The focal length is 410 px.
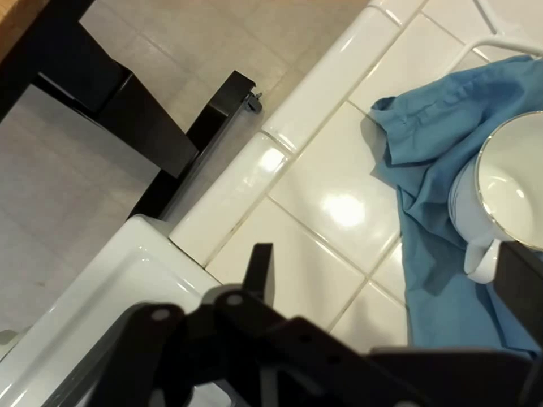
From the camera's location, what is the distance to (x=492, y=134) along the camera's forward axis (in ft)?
0.83

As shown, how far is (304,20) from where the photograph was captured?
4.527 feet

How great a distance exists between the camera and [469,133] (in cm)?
32.2

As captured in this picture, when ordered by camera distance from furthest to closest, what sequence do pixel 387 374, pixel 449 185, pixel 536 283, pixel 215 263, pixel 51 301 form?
pixel 51 301 → pixel 215 263 → pixel 449 185 → pixel 536 283 → pixel 387 374

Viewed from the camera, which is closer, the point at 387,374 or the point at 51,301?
the point at 387,374

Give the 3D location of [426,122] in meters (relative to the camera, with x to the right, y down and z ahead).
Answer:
(0.124, -0.065, 0.322)

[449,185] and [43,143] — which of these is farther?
[43,143]

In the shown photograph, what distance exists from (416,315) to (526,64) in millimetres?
211

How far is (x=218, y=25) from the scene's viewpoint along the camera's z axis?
4.572 ft

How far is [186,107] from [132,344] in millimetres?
1324

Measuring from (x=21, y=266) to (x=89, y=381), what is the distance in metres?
1.14

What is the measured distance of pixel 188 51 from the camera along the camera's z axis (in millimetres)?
1387

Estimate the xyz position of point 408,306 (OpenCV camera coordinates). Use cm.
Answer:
(11.4, 8.6, 33.6)

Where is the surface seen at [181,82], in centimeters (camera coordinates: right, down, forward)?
(-28.7, -39.1, 137.2)

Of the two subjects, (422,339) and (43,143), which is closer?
(422,339)

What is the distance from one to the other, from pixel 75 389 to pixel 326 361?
319 mm

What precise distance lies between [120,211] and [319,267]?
42.36 inches

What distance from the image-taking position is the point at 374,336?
337 millimetres

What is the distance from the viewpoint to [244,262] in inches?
13.79

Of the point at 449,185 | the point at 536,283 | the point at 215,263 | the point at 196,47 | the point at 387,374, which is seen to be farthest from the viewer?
the point at 196,47

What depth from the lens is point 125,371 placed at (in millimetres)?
92

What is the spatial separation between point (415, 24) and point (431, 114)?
0.333 feet

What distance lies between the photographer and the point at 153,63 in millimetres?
1389
